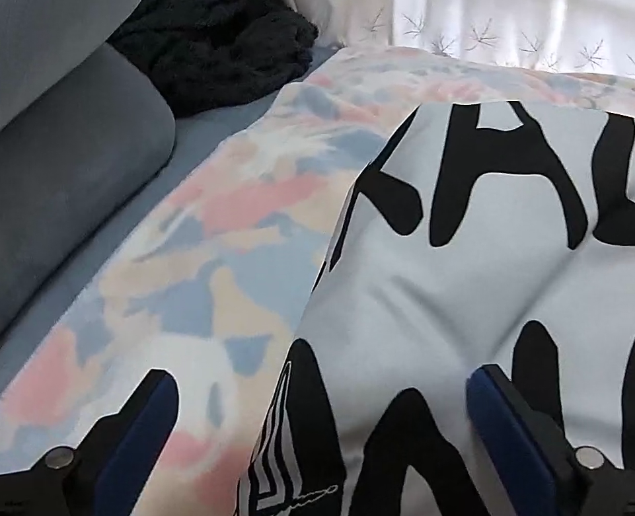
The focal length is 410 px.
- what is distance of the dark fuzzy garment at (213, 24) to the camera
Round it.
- Approximately 64 cm
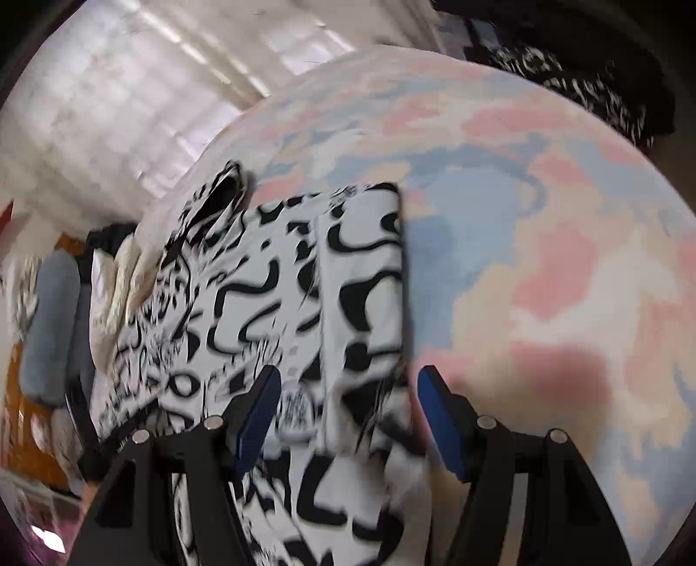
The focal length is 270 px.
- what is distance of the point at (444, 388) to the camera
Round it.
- Approximately 10 cm
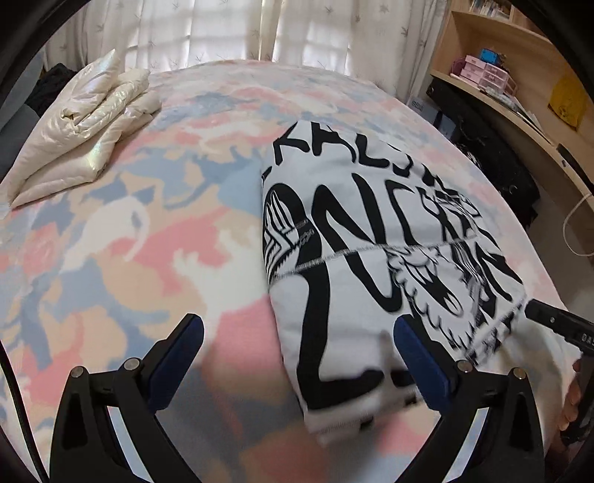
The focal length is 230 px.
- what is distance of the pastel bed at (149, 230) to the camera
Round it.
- Approximately 22 cm
